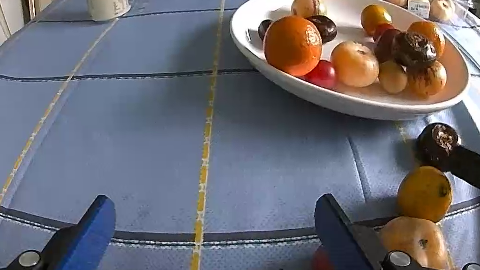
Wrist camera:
narrower than 1 in, the orange at (293, 40)? no
The orange at (293, 40) is how far from the plate at (352, 101)? (Unit: inches) 2.4
In this picture, how far from the camera is the plate at (352, 101)? (Unit: inches) 7.3
